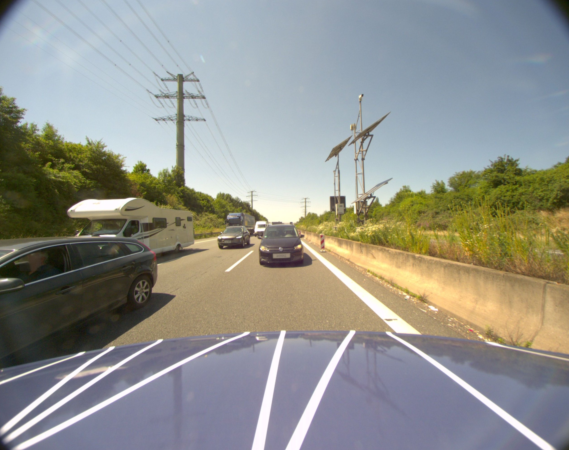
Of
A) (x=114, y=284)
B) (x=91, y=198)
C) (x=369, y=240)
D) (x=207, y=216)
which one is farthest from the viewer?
(x=207, y=216)

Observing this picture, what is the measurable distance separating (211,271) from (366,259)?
5670 mm

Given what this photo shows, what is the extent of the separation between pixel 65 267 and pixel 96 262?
890 mm

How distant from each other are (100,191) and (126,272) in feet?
82.4

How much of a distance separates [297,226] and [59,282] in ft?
141

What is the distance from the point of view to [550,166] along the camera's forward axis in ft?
77.0

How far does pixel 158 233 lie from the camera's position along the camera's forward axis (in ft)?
36.1

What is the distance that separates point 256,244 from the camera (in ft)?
62.3

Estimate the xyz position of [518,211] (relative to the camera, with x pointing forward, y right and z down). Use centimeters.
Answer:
(2397, 2721, -159)

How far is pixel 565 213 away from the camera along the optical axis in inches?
804

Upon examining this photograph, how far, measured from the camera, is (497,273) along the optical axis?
312cm

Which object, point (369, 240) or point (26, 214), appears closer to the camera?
point (369, 240)

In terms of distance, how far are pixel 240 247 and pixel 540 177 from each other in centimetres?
3304

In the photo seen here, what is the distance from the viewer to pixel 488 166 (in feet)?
92.3

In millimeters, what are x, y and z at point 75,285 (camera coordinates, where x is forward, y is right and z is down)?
(2791, -2876, 839)

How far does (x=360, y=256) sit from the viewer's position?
24.1 feet

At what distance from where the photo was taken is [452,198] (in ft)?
109

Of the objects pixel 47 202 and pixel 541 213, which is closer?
pixel 47 202

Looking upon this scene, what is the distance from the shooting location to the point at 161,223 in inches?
476

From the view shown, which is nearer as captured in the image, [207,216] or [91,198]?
[91,198]

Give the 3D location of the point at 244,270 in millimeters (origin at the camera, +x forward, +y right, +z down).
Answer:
(7764, -1523, 1738)

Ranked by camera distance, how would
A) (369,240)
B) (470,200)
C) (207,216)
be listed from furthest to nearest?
(207,216) → (470,200) → (369,240)

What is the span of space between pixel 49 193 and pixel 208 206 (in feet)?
132
